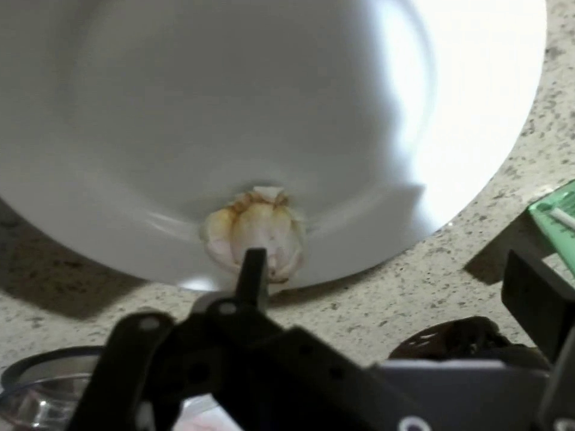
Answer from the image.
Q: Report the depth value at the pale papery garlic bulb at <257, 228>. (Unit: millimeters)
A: 205 millimeters
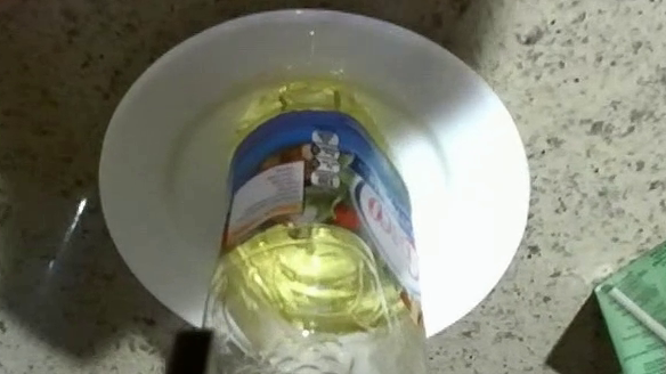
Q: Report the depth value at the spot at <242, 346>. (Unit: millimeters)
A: 304 millimeters
